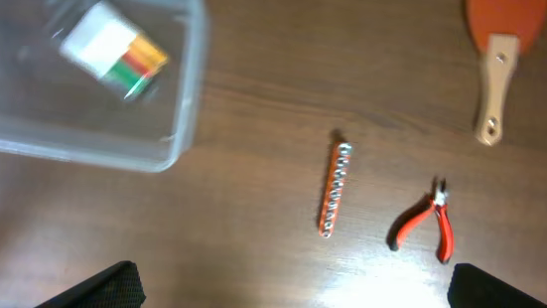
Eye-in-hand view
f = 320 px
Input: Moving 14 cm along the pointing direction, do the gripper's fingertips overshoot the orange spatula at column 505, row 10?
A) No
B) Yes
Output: A)
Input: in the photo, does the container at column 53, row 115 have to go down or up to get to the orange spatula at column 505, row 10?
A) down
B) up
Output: B)
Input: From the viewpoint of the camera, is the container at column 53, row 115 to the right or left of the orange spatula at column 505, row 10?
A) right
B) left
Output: B)
